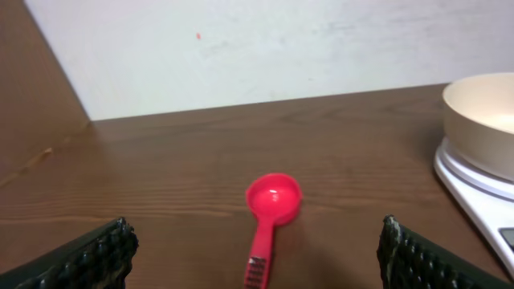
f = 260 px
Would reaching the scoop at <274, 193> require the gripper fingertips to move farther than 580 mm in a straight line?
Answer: No.
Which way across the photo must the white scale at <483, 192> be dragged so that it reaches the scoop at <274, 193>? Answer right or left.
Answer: Left.
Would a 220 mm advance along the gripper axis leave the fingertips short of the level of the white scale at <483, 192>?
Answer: No.
